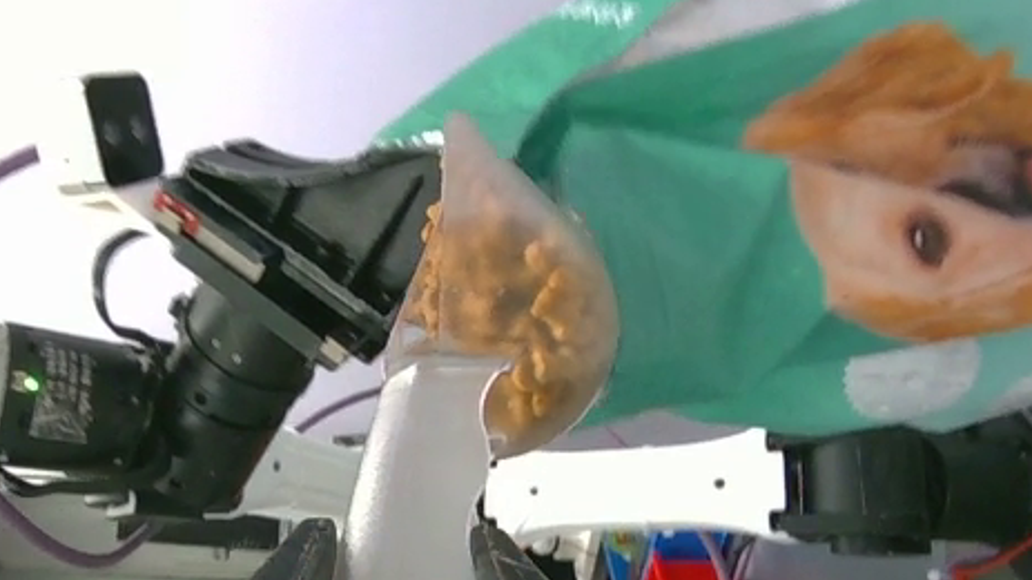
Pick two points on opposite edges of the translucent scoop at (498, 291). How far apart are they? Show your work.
Real size ≈ 4.0 cm
Edge pixels: (418, 271), (617, 321)
Size in the image = √((617 − 418)² + (321 − 271)²) = 205 px
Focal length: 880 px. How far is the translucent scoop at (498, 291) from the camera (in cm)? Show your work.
Depth = focal length × real size / size in the image = 880 × 4.0 / 205 = 17.2 cm
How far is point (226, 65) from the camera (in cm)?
64.9
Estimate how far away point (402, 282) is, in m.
0.333
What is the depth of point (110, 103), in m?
0.323
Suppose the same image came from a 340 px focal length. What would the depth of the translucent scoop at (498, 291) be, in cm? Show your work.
Depth = focal length × real size / size in the image = 340 × 4.0 / 205 = 6.6 cm
